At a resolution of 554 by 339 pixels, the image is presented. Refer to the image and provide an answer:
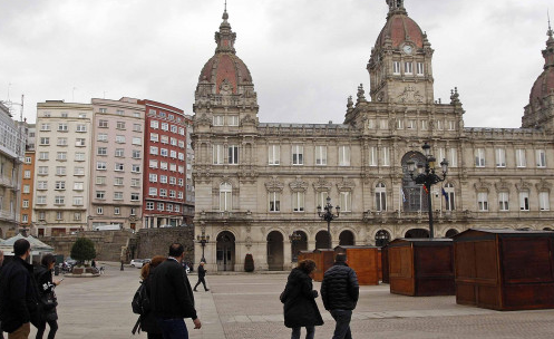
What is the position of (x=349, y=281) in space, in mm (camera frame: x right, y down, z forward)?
(1114, 1724, 8787)

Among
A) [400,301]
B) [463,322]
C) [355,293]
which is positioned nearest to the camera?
[355,293]

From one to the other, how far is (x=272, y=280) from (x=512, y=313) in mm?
24361

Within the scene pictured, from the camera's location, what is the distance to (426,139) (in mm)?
58872

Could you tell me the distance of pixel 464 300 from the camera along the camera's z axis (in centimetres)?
1818

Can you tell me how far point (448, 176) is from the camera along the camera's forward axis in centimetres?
5939

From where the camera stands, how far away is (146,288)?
26.9 ft

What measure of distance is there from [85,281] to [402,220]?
32196 millimetres

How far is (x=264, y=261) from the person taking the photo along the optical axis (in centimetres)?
5491

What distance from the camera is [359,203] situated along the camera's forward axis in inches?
2261

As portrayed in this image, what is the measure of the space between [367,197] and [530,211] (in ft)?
58.6

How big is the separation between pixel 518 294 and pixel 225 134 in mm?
42034

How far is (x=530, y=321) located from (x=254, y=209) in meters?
42.4

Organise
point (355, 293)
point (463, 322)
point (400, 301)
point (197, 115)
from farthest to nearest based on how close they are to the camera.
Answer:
1. point (197, 115)
2. point (400, 301)
3. point (463, 322)
4. point (355, 293)

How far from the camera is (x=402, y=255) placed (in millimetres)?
23108

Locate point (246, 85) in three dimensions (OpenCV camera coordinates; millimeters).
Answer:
(-3072, -8581, 57639)

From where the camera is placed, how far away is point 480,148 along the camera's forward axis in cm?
6090

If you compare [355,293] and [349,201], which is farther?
[349,201]

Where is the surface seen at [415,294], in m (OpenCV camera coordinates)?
(5.27, 4.78, 21.82)

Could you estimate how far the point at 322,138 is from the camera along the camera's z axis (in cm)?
5807

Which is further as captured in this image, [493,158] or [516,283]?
[493,158]

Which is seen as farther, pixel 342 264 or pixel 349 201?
pixel 349 201

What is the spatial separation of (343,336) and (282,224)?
47312mm
